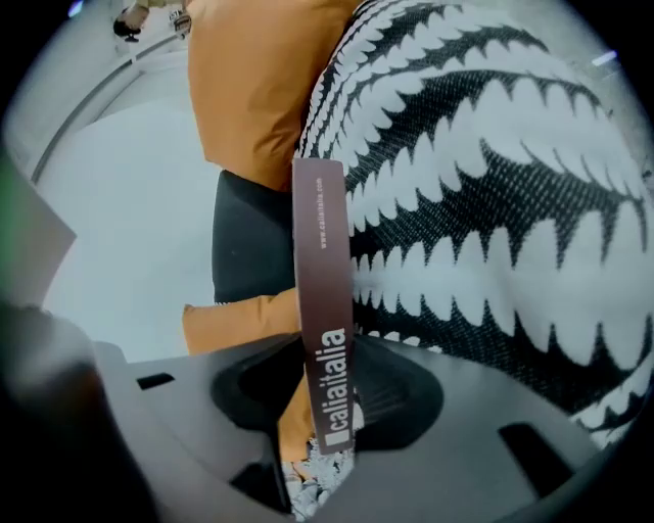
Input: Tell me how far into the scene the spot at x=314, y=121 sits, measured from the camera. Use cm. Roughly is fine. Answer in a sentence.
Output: That's 19 centimetres.
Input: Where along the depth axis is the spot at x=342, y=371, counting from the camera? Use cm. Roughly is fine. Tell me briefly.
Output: About 9 centimetres from the camera.
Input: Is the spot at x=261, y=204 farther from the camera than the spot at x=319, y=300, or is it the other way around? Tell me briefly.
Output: The spot at x=261, y=204, I'd say.
